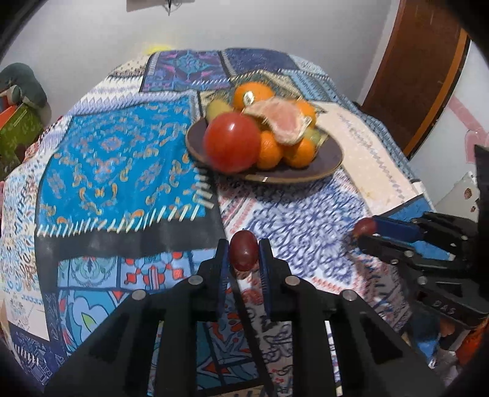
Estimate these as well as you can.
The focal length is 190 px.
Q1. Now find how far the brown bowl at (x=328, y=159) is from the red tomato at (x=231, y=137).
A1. They're about 12.8 cm apart.

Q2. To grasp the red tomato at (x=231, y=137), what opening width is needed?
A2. About 4.4 cm.

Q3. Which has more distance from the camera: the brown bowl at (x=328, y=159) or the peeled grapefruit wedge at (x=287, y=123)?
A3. The brown bowl, I'd say.

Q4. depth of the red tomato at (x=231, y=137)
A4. About 13.0 cm.

